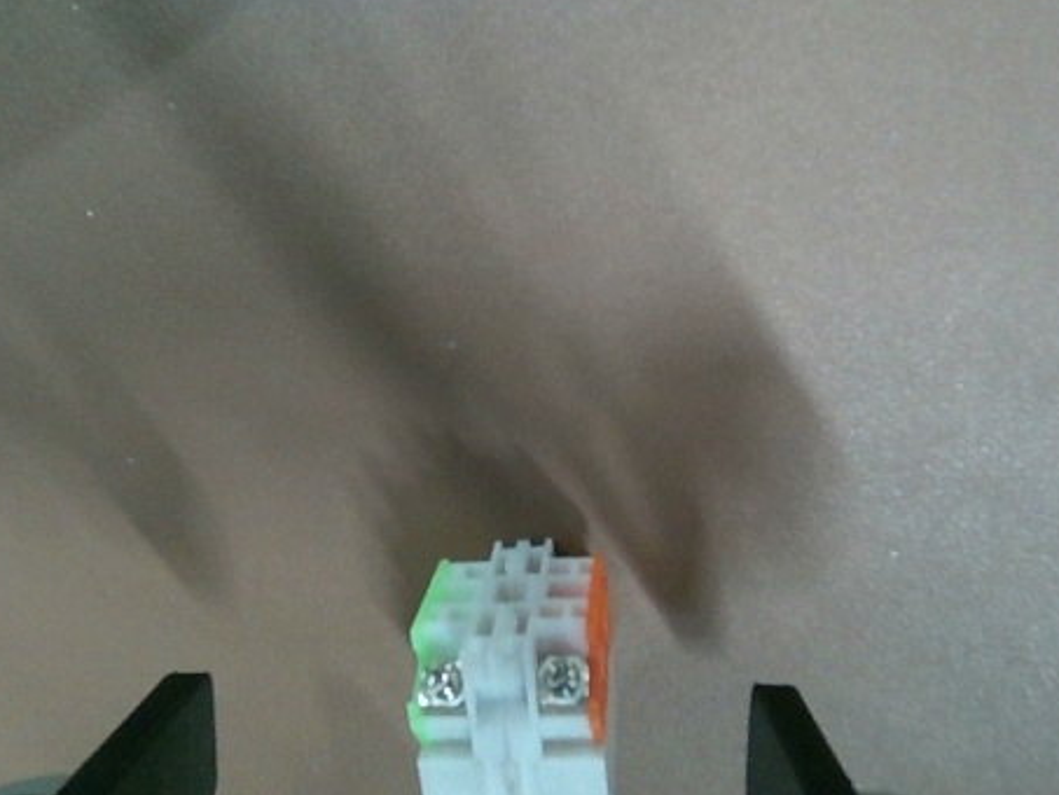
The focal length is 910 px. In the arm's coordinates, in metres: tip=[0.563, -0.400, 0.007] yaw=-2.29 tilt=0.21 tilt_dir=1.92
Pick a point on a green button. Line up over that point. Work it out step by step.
Green button: pixel (515, 723)
Going straight down, the gripper lands at: (483, 736)
Gap right in the picture ≈ 0.009 m
Gap up in the picture ≈ 0.019 m
Picture right, in the arm's axes = (cos(yaw), sin(yaw)) = (cos(-2.29), sin(-2.29)) = (-0.659, -0.752)
Picture up, in the arm's axes = (-sin(yaw), cos(yaw)) = (0.752, -0.659)
Move = gap right * picture right + gap up * picture up = 0.009 * (-0.659, -0.752) + 0.019 * (0.752, -0.659) = (0.008, -0.019) m
New position = tip + move = (0.563, -0.400) + (0.008, -0.019) = (0.571, -0.419) m
Length of the move = sqrt(0.008^2 + (-0.019)^2) = 0.021 m
Lined up before the move (within 0.02 m)? 0.021 >= 0.02, so no
